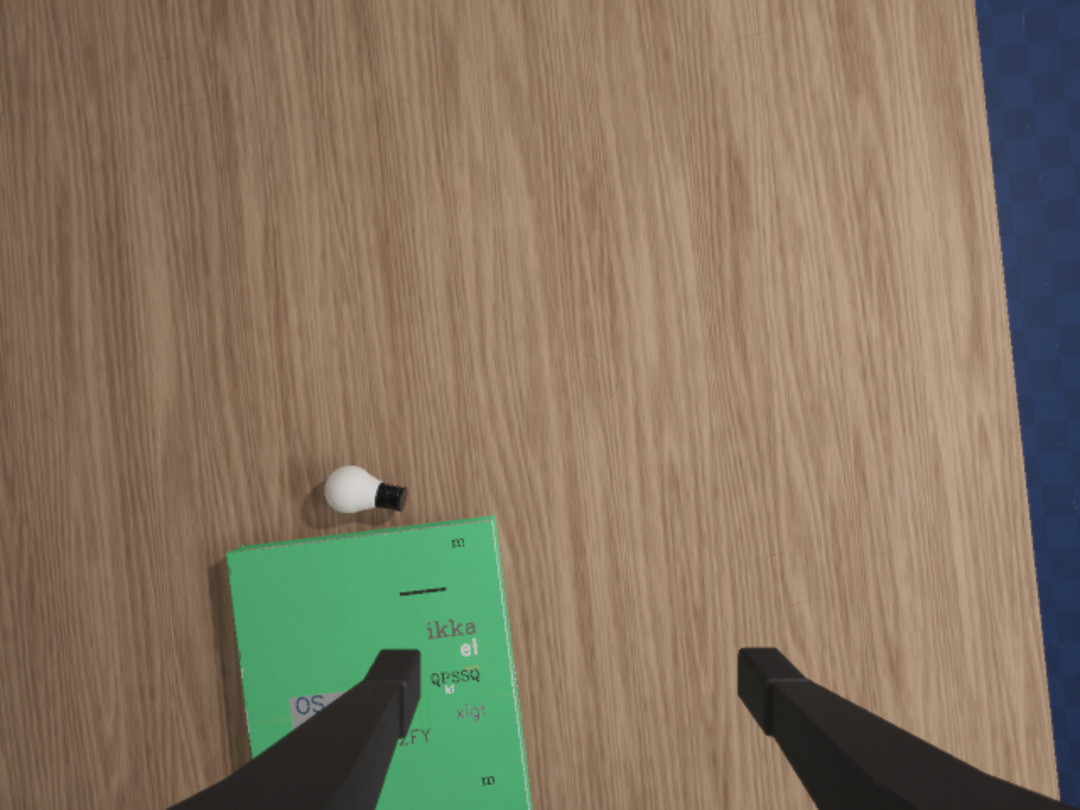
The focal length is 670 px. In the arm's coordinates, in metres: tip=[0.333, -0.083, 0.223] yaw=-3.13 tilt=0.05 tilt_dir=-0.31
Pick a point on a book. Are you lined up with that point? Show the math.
Book: pixel (367, 608)
Spot straight below the gripper: (567, 500)
Offset right in the picture ≈ -0.106 m
Offset up in the picture ≈ -0.055 m
Picture right, in the arm's axes = (cos(yaw), sin(yaw)) = (cos(-3.13), sin(-3.13)) = (-1.000, -0.012)
Picture up, in the arm's axes = (-sin(yaw), cos(yaw)) = (0.012, -1.000)
Move = offset right × picture right + offset up × picture up = -0.106 × (-1.000, -0.012) + (-0.055) × (0.012, -1.000) = (0.105, 0.056) m
Goal = tip + move = (0.333, -0.083) + (0.105, 0.056) = (0.438, -0.027) m
Distance to move = √(0.105² + 0.056²) = 0.119 m
Lined up (within 0.02 m)? 0.119 ≥ 0.02, so no
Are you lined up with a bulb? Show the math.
Bulb: pixel (361, 491)
Spot straight below the gripper: (567, 500)
Offset right in the picture ≈ -0.108 m
Offset up in the picture ≈ 0.006 m
Picture right, in the arm's axes = (cos(yaw), sin(yaw)) = (cos(-3.13), sin(-3.13)) = (-1.000, -0.012)
Picture up, in the arm's axes = (-sin(yaw), cos(yaw)) = (0.012, -1.000)
Move = offset right × picture right + offset up × picture up = -0.108 × (-1.000, -0.012) + 0.006 × (0.012, -1.000) = (0.108, -0.005) m
Goal = tip + move = (0.333, -0.083) + (0.108, -0.005) = (0.441, -0.088) m
Distance to move = √(0.108² + (-0.005)²) = 0.108 m
Lined up (within 0.02 m)? 0.108 ≥ 0.02, so no
